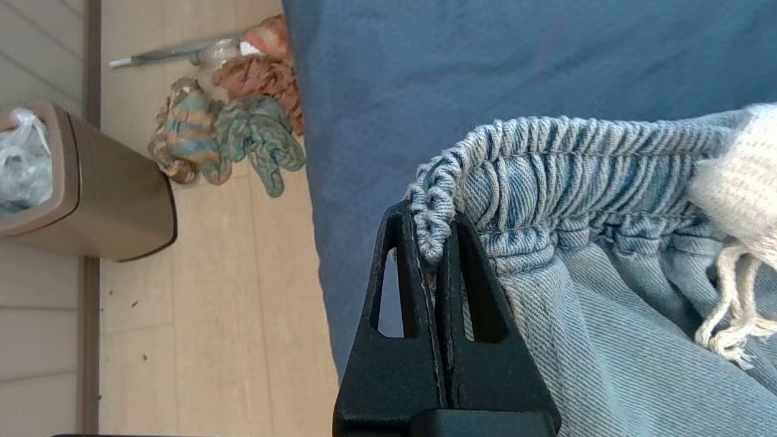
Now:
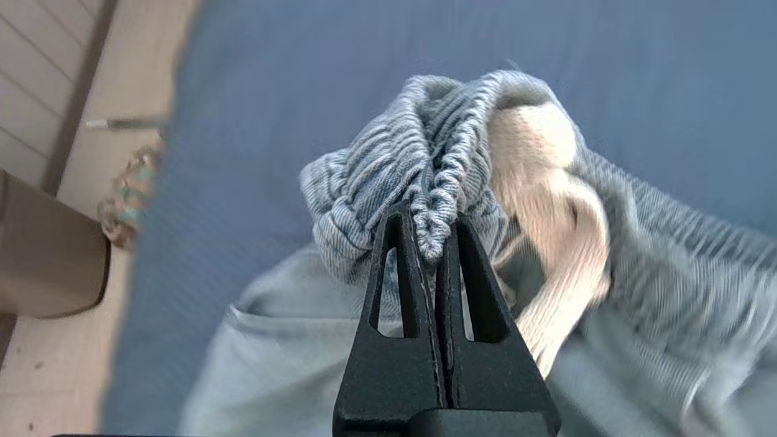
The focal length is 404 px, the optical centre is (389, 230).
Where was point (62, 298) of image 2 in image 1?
[143, 236]
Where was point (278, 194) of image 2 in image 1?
[458, 35]
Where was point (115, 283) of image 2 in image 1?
[185, 219]
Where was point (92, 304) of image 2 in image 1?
[170, 241]
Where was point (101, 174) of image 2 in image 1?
[139, 114]
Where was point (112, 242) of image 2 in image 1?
[171, 178]
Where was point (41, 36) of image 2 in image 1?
out of view
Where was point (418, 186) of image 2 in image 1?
moved
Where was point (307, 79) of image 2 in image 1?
out of view
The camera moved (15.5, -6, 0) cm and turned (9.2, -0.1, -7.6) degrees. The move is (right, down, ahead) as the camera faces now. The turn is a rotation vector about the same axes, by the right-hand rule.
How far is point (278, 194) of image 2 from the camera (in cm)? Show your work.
Match in image 1: (458, 35)
Lens distortion: small
Corrected for the turn = (458, 35) rotated by (-9.2, 0.1, 7.6) degrees = (474, 120)
Disparity in x = 474 - 278 = 196 px
Pixels from centre = 474 - 389 = 85 px
Depth = (focal length * move right - pixels from centre * move ahead) / disparity = (404 * 15.5 - 85 * 0) / 196 = (6262 - 0) / 196 = 6262 / 196 = 31.9 cm
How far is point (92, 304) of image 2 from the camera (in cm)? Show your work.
Match in image 1: (170, 241)
Lens distortion: small
Corrected for the turn = (170, 241) rotated by (-9.2, 0.1, 7.6) degrees = (165, 277)
Disparity in x = 165 - 92 = 73 px
Pixels from centre = 165 - 389 = -224 px
Depth = (focal length * move right - pixels from centre * move ahead) / disparity = (404 * 15.5 - (-224) * 0) / 73 = (6262 - 0) / 73 = 6262 / 73 = 85.8 cm
